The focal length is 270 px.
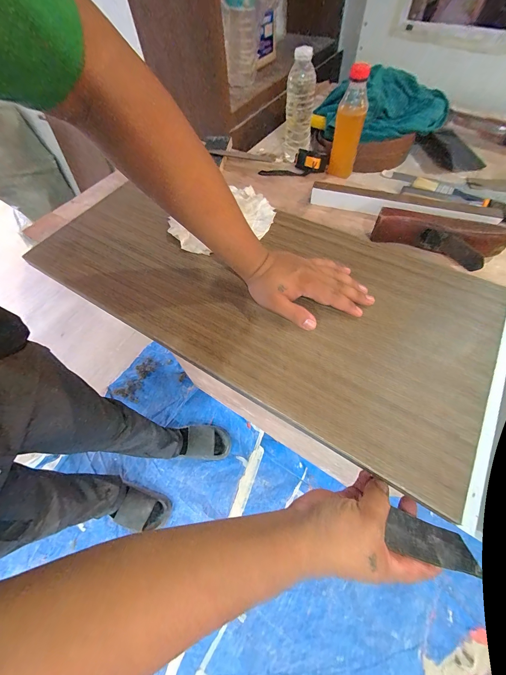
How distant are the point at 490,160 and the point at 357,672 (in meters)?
1.346

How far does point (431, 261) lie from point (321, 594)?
0.966 m

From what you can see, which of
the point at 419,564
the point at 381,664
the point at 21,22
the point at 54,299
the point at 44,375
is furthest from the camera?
the point at 54,299

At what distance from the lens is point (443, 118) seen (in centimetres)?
61.9

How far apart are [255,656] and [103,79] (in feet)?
3.918

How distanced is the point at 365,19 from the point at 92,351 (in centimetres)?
163.4

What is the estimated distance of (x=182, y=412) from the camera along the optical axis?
3.641ft

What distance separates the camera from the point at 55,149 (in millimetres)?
1283

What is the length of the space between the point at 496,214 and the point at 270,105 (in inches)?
25.70

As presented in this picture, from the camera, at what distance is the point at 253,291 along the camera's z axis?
36.0 centimetres

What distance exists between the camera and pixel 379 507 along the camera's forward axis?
0.247 meters

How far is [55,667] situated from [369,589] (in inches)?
37.78

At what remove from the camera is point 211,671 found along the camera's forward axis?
760 mm

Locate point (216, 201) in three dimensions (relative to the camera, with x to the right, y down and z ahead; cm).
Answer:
(-4.0, -15.0, 29.4)

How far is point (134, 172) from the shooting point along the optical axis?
26.5 centimetres

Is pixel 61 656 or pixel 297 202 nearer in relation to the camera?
pixel 61 656

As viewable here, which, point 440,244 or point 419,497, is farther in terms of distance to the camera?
point 440,244

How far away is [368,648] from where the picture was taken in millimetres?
769

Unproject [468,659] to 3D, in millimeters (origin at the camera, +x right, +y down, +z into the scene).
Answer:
(586, 875, 744)

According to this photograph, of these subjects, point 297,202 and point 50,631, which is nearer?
point 50,631

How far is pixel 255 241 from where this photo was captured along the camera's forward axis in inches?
13.86

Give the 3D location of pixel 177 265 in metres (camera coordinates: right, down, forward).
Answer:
(-0.122, -0.119, 0.438)

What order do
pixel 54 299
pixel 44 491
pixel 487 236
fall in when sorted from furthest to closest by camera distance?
1. pixel 54 299
2. pixel 44 491
3. pixel 487 236
